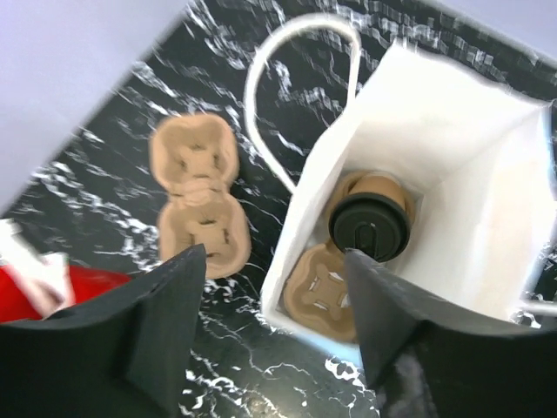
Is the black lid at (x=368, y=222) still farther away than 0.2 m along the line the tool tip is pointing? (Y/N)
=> N
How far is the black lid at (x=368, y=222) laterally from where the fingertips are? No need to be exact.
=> right by 0.10 m
